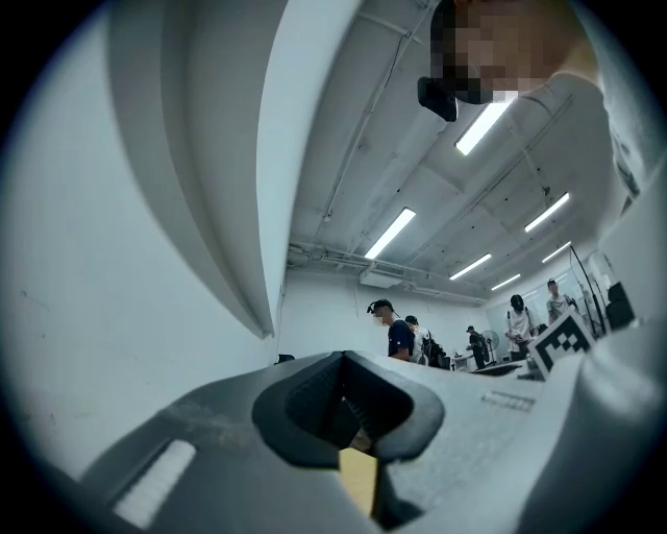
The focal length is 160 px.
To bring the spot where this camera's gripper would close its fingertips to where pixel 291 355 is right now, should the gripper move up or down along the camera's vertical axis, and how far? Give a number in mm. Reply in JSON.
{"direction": "down", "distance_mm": 1495}

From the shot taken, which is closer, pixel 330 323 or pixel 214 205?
pixel 214 205

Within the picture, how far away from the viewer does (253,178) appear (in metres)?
0.294

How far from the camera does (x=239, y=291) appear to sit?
0.822 meters

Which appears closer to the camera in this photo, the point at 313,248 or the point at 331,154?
the point at 331,154

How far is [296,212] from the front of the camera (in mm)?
2305

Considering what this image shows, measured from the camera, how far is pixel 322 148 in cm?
154.2

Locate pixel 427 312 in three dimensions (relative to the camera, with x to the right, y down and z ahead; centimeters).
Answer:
(277.2, 128.6, 425.3)

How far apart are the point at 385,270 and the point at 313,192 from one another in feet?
7.329

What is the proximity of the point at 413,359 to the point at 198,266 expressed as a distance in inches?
64.91

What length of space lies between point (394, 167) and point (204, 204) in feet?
7.272

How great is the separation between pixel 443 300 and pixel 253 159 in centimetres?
609.4

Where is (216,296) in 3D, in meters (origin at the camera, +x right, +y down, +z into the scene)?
(-0.467, 0.106, 0.524)

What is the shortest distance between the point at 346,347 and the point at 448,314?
3.900 metres

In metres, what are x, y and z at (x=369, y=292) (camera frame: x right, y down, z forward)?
(0.850, 0.576, 3.881)

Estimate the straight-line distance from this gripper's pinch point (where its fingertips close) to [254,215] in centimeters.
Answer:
40.9

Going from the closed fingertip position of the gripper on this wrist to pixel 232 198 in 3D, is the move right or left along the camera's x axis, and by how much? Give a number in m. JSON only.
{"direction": "left", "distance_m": 0.267}

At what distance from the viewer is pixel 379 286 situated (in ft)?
12.544

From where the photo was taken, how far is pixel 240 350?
3.001ft

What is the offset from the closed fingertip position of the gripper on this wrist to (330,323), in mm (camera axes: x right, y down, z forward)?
(-108, 1073, 3051)

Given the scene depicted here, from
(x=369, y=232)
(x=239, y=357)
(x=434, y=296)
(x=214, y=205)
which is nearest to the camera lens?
(x=214, y=205)

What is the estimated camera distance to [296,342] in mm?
2736

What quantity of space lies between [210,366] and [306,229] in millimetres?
2411

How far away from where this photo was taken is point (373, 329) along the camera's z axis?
341.8 cm

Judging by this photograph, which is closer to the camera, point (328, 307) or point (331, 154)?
point (331, 154)

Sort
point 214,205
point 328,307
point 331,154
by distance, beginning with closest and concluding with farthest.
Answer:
1. point 214,205
2. point 331,154
3. point 328,307

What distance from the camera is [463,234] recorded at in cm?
308.3
